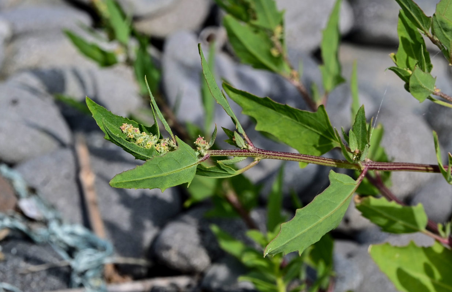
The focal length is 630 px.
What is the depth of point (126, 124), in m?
0.239
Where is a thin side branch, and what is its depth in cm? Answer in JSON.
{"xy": [327, 160], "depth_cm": 25.7}
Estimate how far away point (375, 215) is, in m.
0.317
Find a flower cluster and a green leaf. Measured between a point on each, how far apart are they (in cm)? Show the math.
Flower cluster: pixel (147, 139), depth ≈ 24.0 cm
Green leaf: pixel (287, 122), depth ≈ 28.8 cm
Difference across the image ≈ 5.9 cm
Depth difference = 28.8 - 24.0 = 4.8 cm
Total distance = √(difference across the image² + depth difference²) = √(5.9² + 4.8²) = 7.6 cm
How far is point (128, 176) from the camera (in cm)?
23.0
